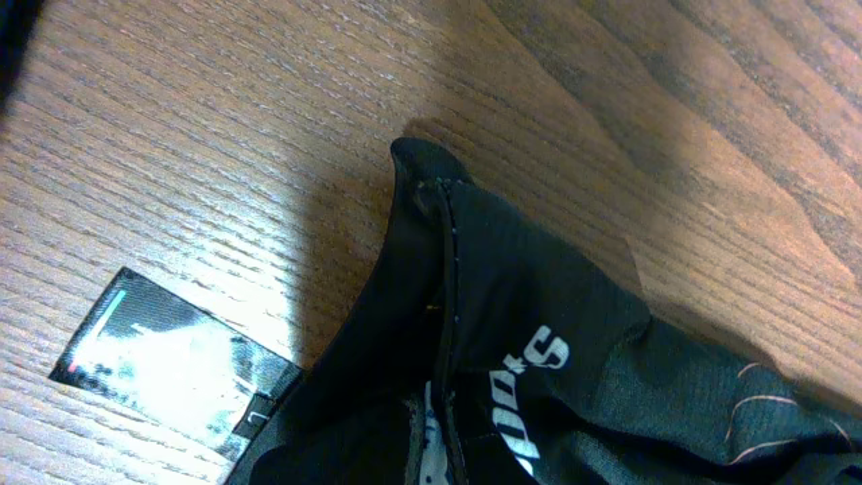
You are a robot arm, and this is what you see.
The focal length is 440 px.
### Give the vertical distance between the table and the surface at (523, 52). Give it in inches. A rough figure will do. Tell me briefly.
It's 0 inches up.

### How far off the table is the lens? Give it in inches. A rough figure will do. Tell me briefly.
It's 4 inches up.

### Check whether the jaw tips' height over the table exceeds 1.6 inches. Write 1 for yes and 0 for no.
0.

